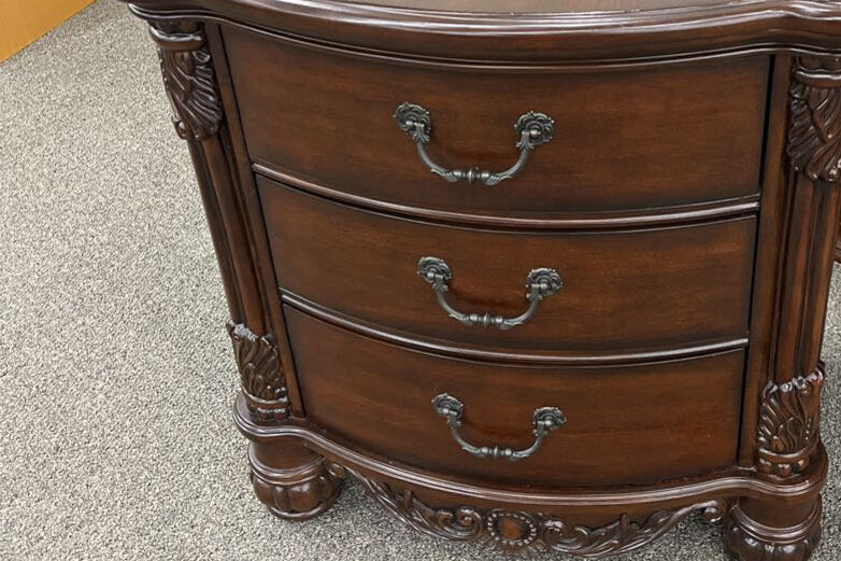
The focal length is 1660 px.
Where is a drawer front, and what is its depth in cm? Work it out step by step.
Position in the image: (480, 129)
Opposite edges: (242, 112), (758, 143)
Size in the image = sqrt((758 - 242)^2 + (143 - 112)^2) = 517 px
True size ≈ 49.2 cm
Depth = focal length * true size / size in the image = 1660 * 49.2 / 517 = 158.0 cm
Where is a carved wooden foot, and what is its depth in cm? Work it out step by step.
Position in the image: (771, 535)
Opposite edges: (726, 548), (821, 521)
Size in the image = sqrt((821 - 726)^2 + (548 - 521)^2) = 99 px
True size ≈ 11.2 cm
Depth = focal length * true size / size in the image = 1660 * 11.2 / 99 = 187.8 cm
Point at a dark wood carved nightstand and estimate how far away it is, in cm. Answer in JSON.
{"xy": [521, 162], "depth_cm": 156.2}
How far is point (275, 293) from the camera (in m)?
1.81
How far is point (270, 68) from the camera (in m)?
1.61
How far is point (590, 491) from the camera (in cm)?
182.6
